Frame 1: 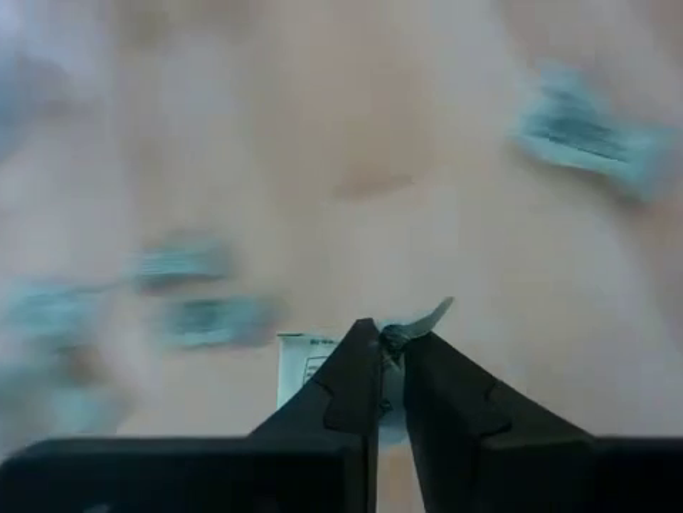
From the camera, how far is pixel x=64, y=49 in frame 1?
Its depth is about 29.3 cm.

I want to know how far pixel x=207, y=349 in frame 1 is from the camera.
19.8 cm or so.

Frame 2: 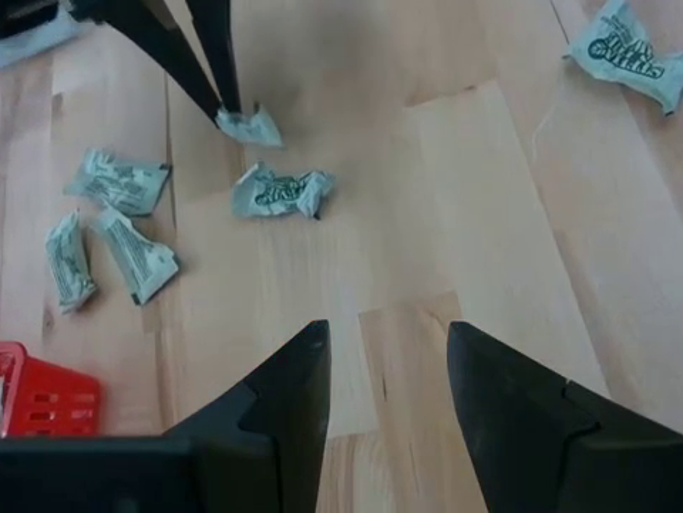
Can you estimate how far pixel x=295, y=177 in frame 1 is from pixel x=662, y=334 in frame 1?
Approximately 15.0 cm.

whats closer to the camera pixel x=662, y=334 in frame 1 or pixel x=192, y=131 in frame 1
Pretty sure it's pixel x=662, y=334 in frame 1.

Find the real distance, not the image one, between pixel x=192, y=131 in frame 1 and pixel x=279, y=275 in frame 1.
My estimate is 9.6 cm.

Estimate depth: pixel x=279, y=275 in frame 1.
19.5 cm.

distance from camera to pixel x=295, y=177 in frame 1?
I'd estimate 20.7 cm.

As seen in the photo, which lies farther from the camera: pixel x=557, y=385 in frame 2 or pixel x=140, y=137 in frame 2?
Pixel x=140, y=137 in frame 2 is further away.

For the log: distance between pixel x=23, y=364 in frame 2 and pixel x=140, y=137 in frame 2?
Somewhere around 14.4 cm.

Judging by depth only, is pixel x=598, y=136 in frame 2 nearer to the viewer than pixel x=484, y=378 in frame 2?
no

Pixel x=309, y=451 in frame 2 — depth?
It's 7.9 cm away.

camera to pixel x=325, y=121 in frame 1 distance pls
Roughly 20.9 cm.

